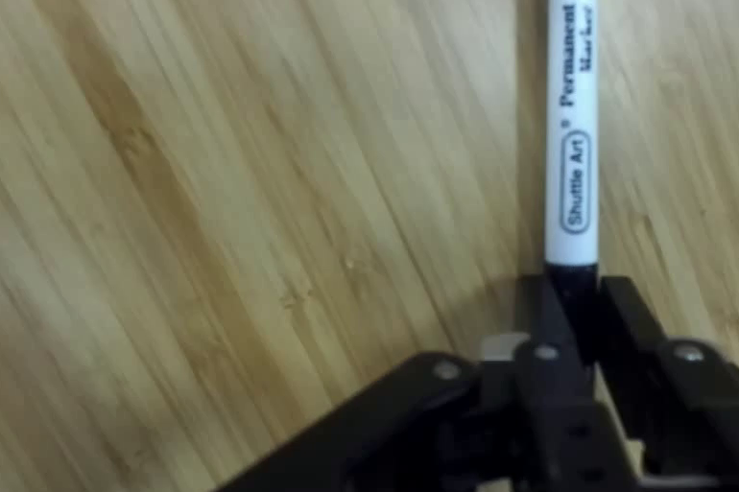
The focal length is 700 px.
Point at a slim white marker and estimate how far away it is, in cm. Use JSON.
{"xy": [572, 110], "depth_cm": 16.1}
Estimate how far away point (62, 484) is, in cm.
14.5
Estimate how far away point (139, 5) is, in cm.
14.0
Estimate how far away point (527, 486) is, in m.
0.104
